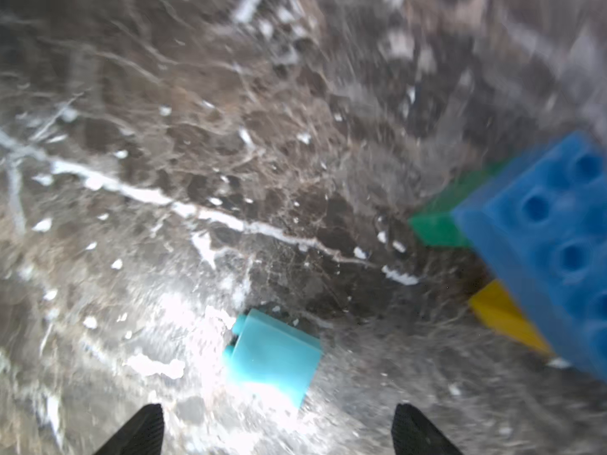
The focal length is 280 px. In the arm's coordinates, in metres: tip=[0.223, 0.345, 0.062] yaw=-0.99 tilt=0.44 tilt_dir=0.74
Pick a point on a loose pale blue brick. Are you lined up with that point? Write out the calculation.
Loose pale blue brick: at (271, 356)
Where the gripper would land: (282, 370)
Gap right in the image ≈ -0.006 m
Gap up in the image ≈ 0.006 m
Image right, in the arm's axes = (cos(yaw), sin(yaw)) = (cos(-0.99), sin(-0.99)) = (0.549, -0.836)
Image up, in the arm's axes = (-sin(yaw), cos(yaw)) = (0.836, 0.549)
Move = gap right * image right + gap up * image up = -0.006 * (0.549, -0.836) + 0.006 * (0.836, 0.549) = (0.002, 0.008) m
New position = tip + move = (0.223, 0.345) + (0.002, 0.008) = (0.225, 0.353) m
Length of the move = sqrt(0.002^2 + 0.008^2) = 0.008 m
Lined up (within 0.02 m)? 0.008 < 0.02, so yes
